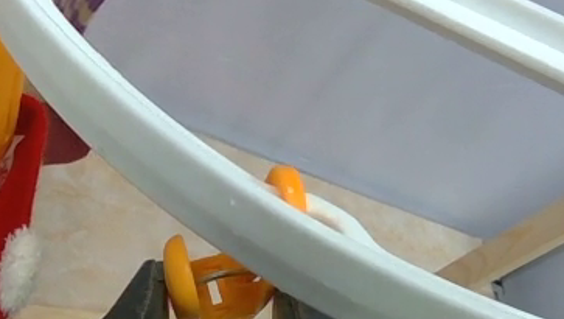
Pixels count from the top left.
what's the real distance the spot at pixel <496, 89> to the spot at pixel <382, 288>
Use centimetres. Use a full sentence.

The distance separating the spot at pixel <496, 89> and the spot at pixel <382, 288> is roughly 67.0 cm.

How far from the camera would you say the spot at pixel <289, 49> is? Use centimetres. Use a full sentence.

The spot at pixel <289, 49> lies at roughly 67.6 cm from the camera.

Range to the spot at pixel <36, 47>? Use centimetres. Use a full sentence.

The z-distance from the camera to the spot at pixel <36, 47> is 10.3 cm.

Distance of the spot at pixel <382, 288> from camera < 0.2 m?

yes

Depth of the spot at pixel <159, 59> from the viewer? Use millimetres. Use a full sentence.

Along the camera's viewing axis, the spot at pixel <159, 59> is 679 mm out.

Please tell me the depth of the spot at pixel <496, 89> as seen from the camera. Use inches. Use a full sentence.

From the viewpoint of this photo, the spot at pixel <496, 89> is 28.6 in away.

